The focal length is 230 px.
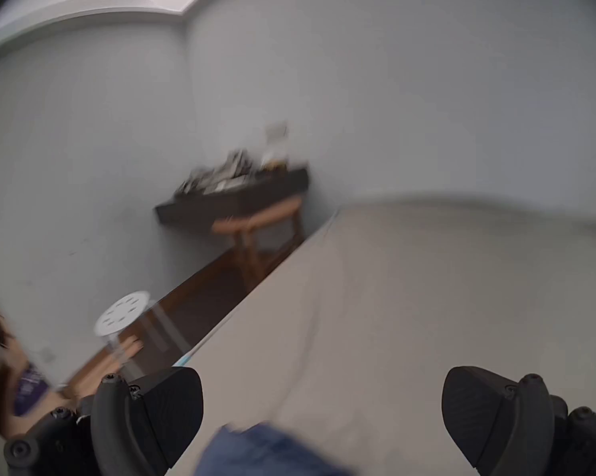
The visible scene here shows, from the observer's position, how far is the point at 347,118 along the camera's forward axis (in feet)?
3.842

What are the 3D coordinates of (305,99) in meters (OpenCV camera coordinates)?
(0.027, -0.855, 1.236)

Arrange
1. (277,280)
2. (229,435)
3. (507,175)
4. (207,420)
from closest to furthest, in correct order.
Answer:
(229,435) → (207,420) → (277,280) → (507,175)

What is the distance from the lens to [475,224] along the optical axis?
776 millimetres

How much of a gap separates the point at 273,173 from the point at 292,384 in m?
1.115

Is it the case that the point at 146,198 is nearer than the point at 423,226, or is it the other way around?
the point at 423,226

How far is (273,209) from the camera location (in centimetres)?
110.1

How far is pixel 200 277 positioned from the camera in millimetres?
1842

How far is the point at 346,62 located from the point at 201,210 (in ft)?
3.793

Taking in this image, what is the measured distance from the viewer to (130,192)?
1.324m

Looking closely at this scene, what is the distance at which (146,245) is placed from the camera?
1453 millimetres

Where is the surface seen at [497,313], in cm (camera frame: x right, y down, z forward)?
(46.1, 16.5, 36.5)

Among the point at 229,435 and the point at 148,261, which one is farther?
the point at 148,261

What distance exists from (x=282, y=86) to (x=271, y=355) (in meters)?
1.479

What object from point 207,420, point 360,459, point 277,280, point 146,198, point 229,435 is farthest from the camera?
point 146,198

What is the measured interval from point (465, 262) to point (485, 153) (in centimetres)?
74.5

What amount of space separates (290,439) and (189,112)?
7.115 ft

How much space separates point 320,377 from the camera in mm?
365

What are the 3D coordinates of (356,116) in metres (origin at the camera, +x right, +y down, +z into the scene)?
(0.312, -0.695, 1.140)

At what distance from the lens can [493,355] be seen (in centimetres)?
28.3

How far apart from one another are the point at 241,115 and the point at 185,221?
851 millimetres

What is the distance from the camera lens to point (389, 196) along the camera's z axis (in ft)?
4.071

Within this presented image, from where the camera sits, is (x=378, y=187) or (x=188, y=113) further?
(x=188, y=113)
